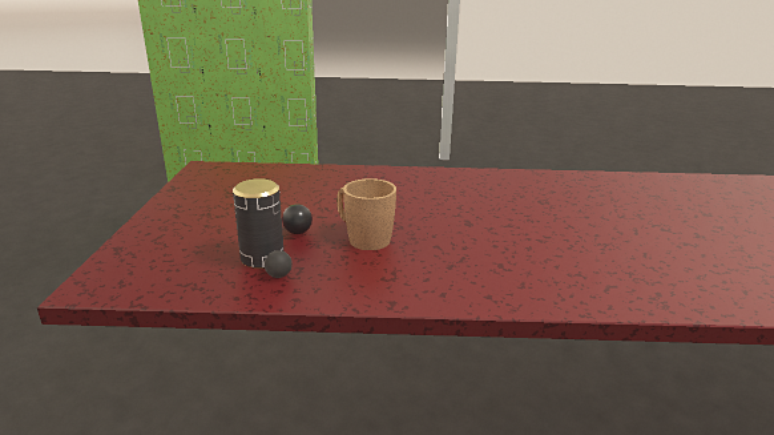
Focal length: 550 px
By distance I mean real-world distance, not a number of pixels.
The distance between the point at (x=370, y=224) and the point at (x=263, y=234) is 16.3 cm.
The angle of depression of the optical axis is 25 degrees.
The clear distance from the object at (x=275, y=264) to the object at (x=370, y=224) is 11.5 cm.
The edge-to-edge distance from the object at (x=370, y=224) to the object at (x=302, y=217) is 4.5 cm.
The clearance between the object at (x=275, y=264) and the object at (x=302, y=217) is 9.5 cm.
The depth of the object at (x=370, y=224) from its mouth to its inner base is 8.8 cm.
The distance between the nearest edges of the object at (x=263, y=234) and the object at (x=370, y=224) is 10.2 cm.
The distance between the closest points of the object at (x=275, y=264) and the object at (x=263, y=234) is 0.6 cm.
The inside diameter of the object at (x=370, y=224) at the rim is 7.6 cm.
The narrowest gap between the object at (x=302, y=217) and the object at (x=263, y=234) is 4.2 cm.
